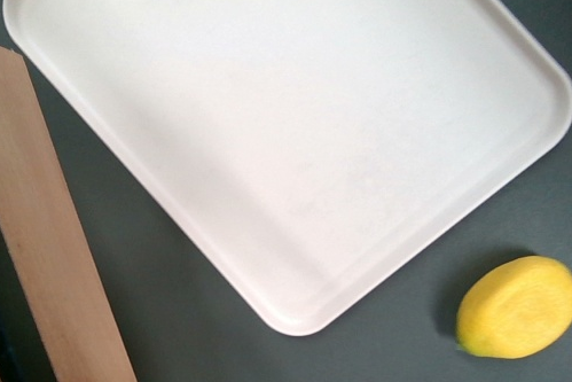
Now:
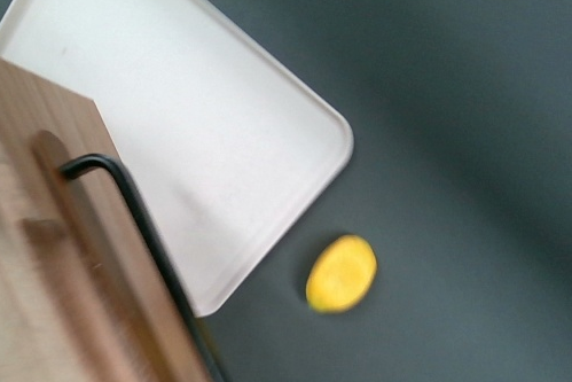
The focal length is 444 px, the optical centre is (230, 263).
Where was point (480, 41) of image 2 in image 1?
out of view
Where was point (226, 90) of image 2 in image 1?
[387, 17]
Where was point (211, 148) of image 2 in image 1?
[348, 102]
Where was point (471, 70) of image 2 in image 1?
out of view
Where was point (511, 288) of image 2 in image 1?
out of view
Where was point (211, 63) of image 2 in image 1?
out of view
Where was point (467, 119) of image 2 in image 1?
out of view
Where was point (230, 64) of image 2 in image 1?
out of view
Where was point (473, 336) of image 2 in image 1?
out of view
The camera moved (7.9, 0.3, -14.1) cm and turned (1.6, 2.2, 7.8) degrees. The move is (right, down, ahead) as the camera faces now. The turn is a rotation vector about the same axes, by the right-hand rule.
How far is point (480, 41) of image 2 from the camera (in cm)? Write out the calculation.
Same point in image 1: out of view, so can't triangulate
Depth by eye ≈ 41.4 cm
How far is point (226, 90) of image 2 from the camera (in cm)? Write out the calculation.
Same point in image 1: (387, 17)
Lens distortion: small
Corrected for the turn = (387, 17) rotated by (-1.6, -2.2, -7.8) degrees = (333, 18)
Disparity in x = 333 - 226 = 107 px
Pixels from centre = 333 - 230 = 103 px
Depth = (focal length * move right - pixels from centre * move ahead) / disparity = (444 * 7.9 - 103 * (-14.1)) / 107 = (3507.6 - (-1452.3)) / 107 = 4959.9 / 107 = 46.4 cm
